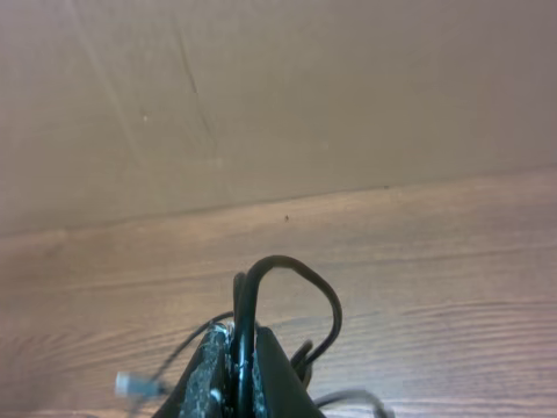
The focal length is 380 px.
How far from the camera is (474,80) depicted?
1.921 ft

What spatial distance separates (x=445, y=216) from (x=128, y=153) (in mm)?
564

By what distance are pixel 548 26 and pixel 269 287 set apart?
0.538 metres

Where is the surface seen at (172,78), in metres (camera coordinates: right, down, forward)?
(-0.165, -0.202, 0.571)

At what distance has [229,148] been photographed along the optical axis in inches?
26.06

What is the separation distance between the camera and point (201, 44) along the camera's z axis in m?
0.537

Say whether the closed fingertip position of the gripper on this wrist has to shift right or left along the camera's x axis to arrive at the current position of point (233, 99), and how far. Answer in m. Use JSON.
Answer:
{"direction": "left", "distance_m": 0.065}

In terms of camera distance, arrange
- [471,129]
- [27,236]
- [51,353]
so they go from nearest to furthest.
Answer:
[51,353] < [471,129] < [27,236]

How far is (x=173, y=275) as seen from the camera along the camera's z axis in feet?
2.146

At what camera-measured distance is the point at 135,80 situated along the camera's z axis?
0.571 metres

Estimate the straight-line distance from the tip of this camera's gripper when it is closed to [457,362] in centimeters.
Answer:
48.1

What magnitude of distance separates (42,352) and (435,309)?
0.611 metres

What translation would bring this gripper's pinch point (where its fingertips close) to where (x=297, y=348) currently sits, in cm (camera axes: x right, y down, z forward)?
(3.3, 16.0, 43.3)

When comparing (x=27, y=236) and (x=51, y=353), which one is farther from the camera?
(x=27, y=236)

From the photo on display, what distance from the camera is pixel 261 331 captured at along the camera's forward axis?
88 millimetres

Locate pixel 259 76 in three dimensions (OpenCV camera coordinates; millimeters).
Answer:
(-30, -202, 572)

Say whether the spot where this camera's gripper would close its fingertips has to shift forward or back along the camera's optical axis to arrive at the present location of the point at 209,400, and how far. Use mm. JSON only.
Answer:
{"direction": "back", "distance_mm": 36}

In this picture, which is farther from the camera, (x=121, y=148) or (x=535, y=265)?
(x=121, y=148)

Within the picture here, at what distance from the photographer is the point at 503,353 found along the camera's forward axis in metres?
0.486

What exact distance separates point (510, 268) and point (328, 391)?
1.041 feet

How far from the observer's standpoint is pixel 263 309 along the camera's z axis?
581 mm

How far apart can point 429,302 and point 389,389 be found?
140mm

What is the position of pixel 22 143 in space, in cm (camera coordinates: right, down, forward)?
(-46.4, -11.9, 64.6)

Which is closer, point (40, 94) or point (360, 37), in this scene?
point (360, 37)

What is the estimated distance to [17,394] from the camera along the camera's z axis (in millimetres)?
538

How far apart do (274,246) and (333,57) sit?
0.320 metres

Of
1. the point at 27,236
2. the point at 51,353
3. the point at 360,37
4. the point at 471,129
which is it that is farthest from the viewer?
the point at 27,236
